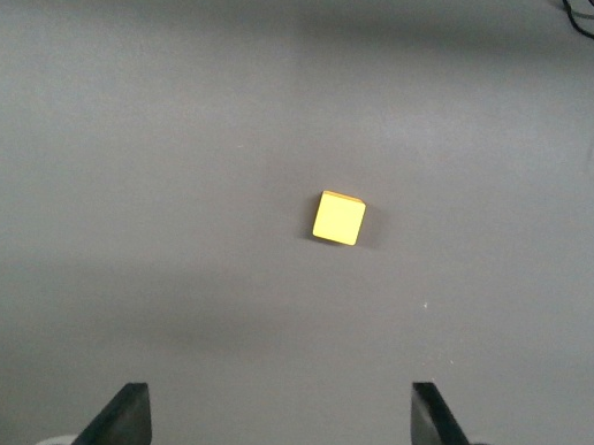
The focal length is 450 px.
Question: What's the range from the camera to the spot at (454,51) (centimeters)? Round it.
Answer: 53 cm

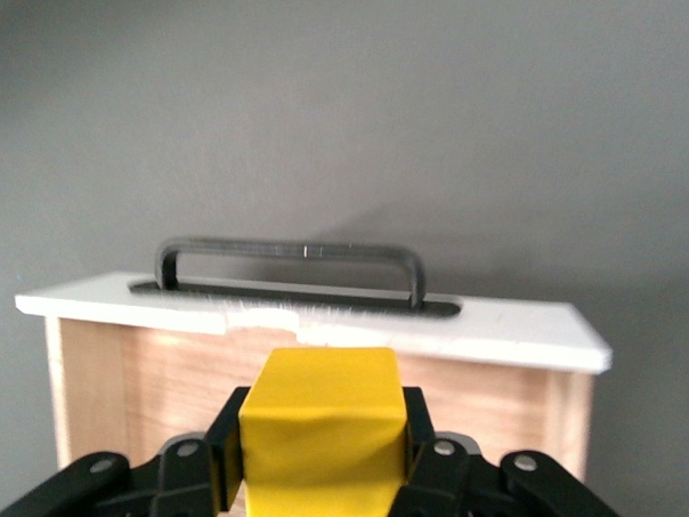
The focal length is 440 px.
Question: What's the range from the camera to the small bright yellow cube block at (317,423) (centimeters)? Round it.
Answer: 12 cm

